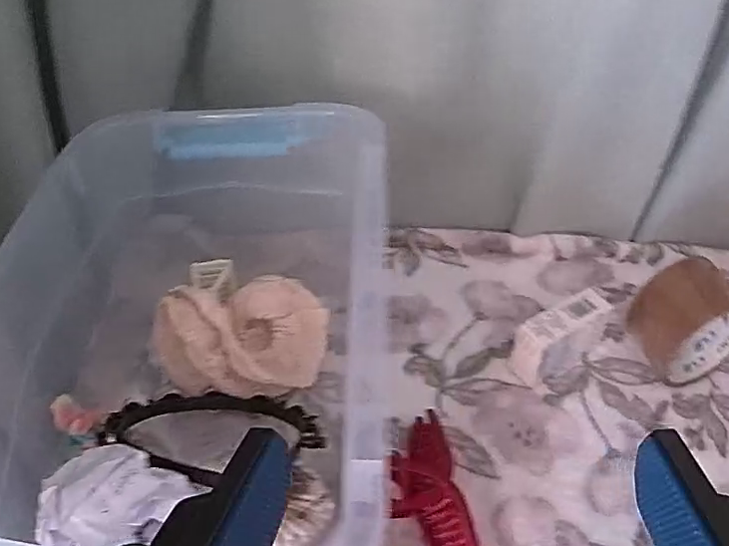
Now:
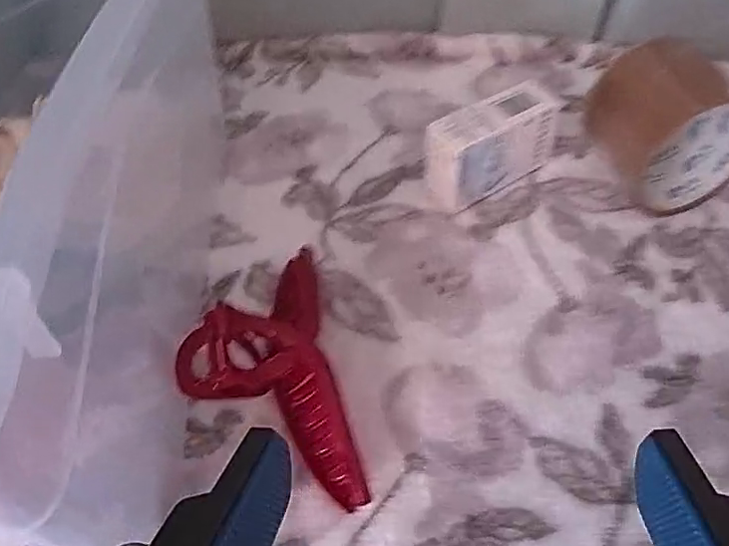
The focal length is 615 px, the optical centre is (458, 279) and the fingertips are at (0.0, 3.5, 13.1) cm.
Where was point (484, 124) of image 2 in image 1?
[558, 325]
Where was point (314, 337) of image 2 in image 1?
[448, 476]
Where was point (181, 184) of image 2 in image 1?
[325, 350]
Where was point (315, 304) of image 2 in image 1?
[446, 452]
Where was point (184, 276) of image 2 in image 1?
[331, 424]
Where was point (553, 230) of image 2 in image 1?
[602, 399]
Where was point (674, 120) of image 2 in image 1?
[695, 323]
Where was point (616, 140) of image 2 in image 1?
[650, 334]
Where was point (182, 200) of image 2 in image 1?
[325, 363]
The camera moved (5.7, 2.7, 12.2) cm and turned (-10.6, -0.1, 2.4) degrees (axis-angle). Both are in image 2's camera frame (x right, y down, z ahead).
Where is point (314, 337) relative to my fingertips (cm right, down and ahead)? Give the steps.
Match in image 1: (448, 476)
Lens distortion: small
Corrected for the turn = (448, 476) rotated by (10.6, 0.1, -2.4) degrees = (455, 357)
Parallax in x = 455 − 314 = 141 px
Pixels from centre = 455 − 458 = -3 px
Depth = (focal length × move right − pixels from centre × move ahead) / parallax = (615 × 5.7 − (-3) × 12.2) / 141 = (3505.5 − (-36.6)) / 141 = 3542.1 / 141 = 25.1 cm
Right of the camera = (x − centre x) × depth / focal length = (314 − 458) × 25.1 / 615 = -5.9 cm
Down from the camera = (y − centre y) × depth / focal length = (337 − 279) × 25.1 / 615 = 2.4 cm
Offset = (right, down, depth) − fingertips = (-5.9, 2.4, 25.1) − (0.0, 3.5, 13.1) = (-5.9, -1.1, 12.0) cm
Between the fingers? no
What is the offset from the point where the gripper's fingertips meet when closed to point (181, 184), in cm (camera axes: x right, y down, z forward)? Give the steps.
Match in image 1: (325, 350)
Lens distortion: too large to triangulate
Estimated depth ≈ 24.6 cm
Right of the camera ≈ -12.1 cm
Down from the camera ≈ -4.1 cm
Offset = (right, down, depth) − fingertips = (-12.1, -4.1, 24.6) − (0.0, 3.5, 13.1) = (-12.1, -7.6, 11.5) cm
Between the fingers? no
